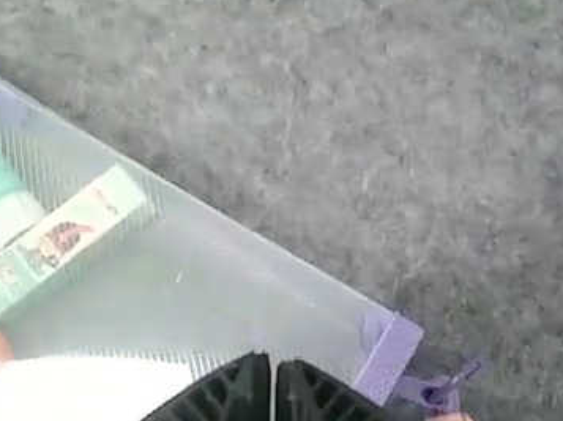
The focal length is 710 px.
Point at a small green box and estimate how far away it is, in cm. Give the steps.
Location: (112, 197)
Edge pixels: (41, 221), (72, 261)
Span in the image = √((72 − 41)² + (261 − 221)²) = 51 px
Physical span ≈ 1.7 cm
Distance from the camera = focal length × physical span ÷ span in the image = 710 × 1.7 ÷ 51 = 23.7 cm
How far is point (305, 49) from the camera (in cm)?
26.6
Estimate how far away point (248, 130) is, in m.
0.256
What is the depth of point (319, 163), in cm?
25.5
